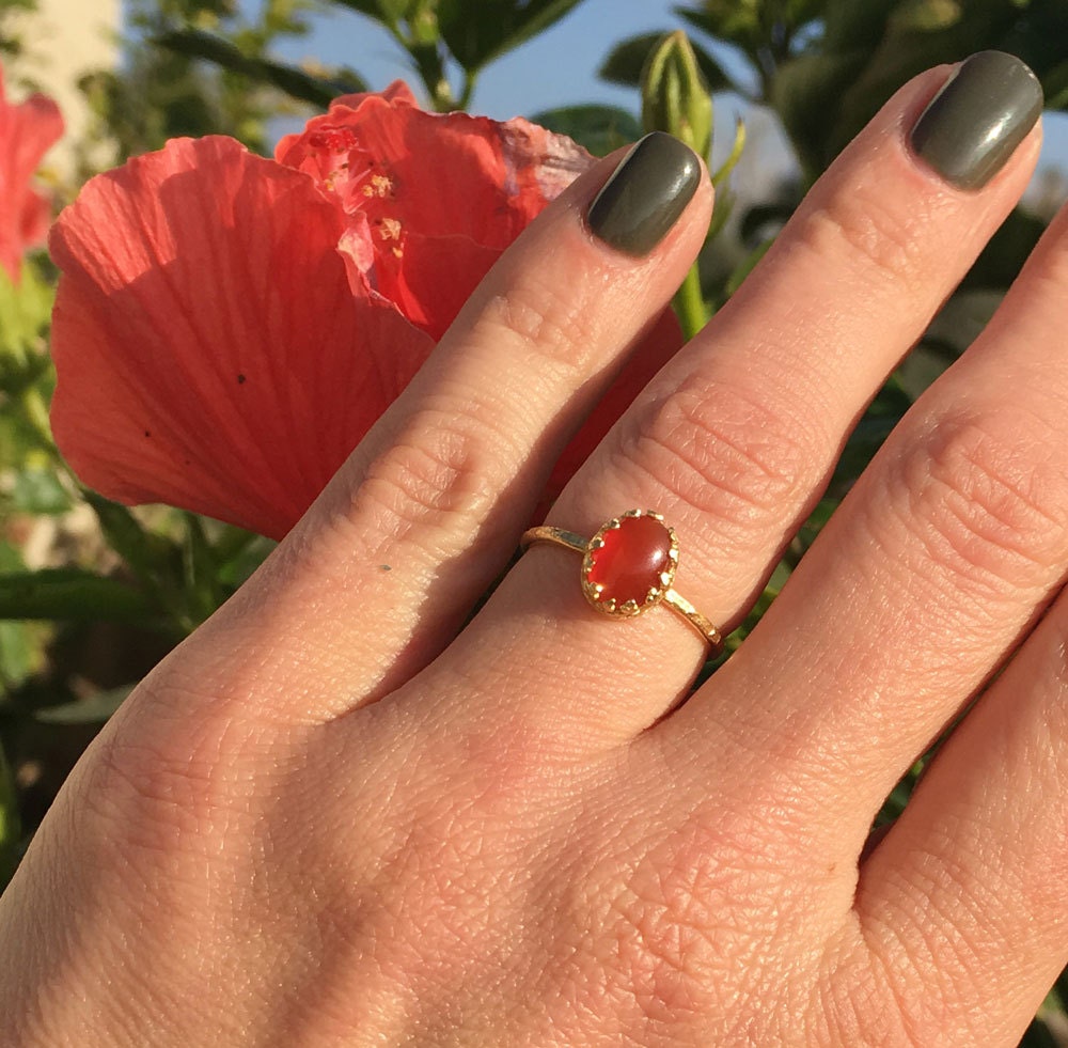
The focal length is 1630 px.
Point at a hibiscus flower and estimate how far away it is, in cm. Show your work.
Position in the image: (281, 296)
Edge pixels: (55, 428), (567, 138)
Size in pixels = √((567 - 55)² + (428 - 138)²) = 588 px
Real size ≈ 5.5 cm
Depth = focal length · real size / size in pixels = 1630 · 5.5 / 588 = 15.2 cm
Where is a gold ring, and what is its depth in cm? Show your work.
Position in the image: (630, 567)
Edge pixels: (543, 525), (722, 638)
Size in pixels = √((722 - 543)² + (638 - 525)²) = 212 px
Real size ≈ 1.9 cm
Depth = focal length · real size / size in pixels = 1630 · 1.9 / 212 = 14.6 cm
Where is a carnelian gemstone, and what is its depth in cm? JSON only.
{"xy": [631, 560], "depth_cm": 14.9}
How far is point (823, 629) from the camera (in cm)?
15.0
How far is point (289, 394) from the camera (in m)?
0.152
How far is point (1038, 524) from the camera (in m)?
0.151
